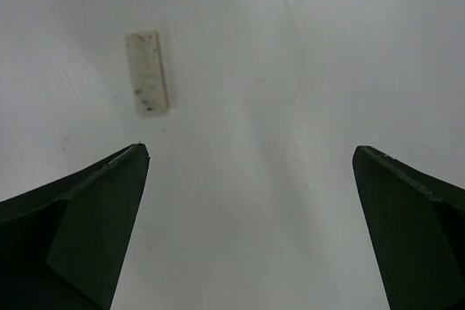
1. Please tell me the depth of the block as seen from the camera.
226 millimetres.
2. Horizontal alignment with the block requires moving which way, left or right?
Left.
